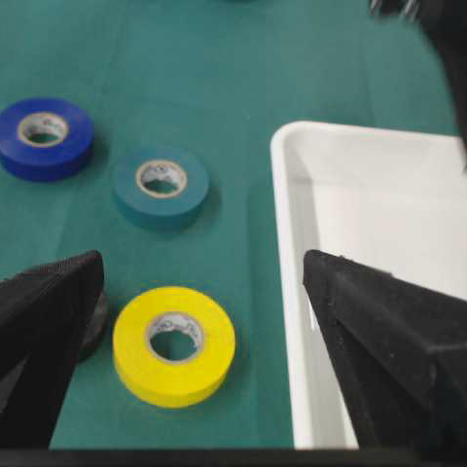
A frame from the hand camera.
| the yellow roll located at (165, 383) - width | 2.9 inches |
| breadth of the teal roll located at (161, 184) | 2.7 inches |
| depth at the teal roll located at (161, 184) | 18.8 inches |
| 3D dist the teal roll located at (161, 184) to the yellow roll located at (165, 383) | 6.7 inches |
